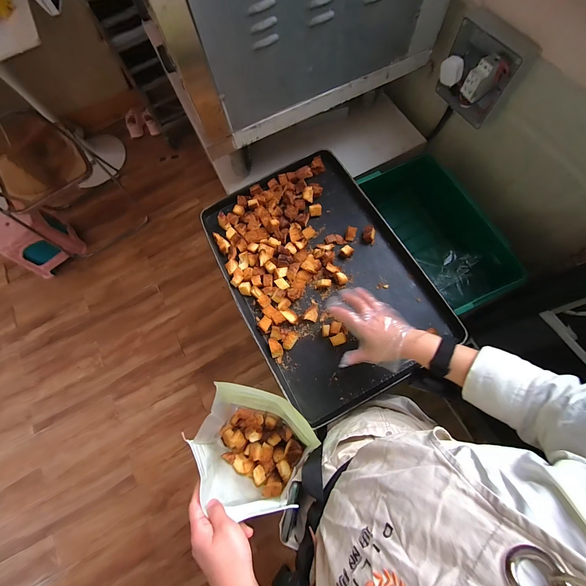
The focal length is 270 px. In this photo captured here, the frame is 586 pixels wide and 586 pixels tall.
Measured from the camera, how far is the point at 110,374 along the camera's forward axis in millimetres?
1322

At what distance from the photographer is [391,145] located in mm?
785

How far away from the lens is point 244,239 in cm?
67.2

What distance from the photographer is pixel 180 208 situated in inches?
64.22

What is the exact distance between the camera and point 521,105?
58.7 cm

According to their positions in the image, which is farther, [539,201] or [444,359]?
[539,201]

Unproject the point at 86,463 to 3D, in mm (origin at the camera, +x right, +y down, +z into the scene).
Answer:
(-963, 795, 1257)

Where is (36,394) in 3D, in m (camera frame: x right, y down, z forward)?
(-1.251, 0.496, 1.315)

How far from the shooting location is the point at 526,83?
0.562 m

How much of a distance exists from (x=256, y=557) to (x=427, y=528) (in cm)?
46.4

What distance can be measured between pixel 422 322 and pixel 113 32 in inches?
70.46

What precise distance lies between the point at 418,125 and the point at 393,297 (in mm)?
600

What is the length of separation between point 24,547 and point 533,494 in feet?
6.108

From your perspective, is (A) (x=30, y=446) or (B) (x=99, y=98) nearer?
(A) (x=30, y=446)

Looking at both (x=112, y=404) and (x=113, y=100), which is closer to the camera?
(x=112, y=404)

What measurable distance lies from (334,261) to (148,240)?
130.1cm

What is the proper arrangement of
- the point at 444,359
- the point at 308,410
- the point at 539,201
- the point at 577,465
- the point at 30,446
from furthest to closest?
the point at 30,446
the point at 539,201
the point at 308,410
the point at 444,359
the point at 577,465

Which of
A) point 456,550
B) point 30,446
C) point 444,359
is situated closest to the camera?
point 456,550

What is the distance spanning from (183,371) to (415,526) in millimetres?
1329

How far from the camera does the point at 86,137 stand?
1667 millimetres

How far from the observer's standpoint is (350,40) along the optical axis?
555mm

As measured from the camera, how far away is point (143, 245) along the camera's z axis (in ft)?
4.996

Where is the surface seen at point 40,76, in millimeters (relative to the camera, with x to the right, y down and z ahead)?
(-1264, -1084, 1345)
